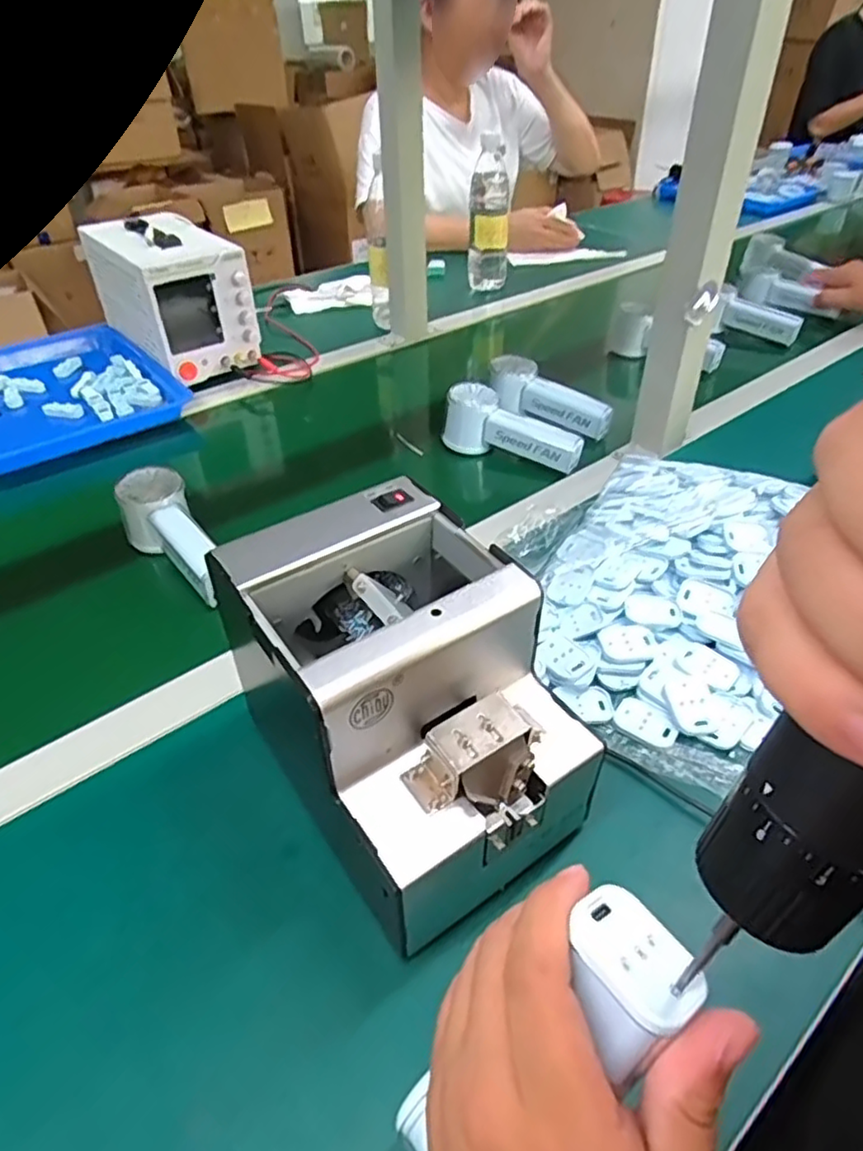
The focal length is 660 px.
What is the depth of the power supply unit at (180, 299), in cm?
88.2
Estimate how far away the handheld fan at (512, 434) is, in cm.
68.2
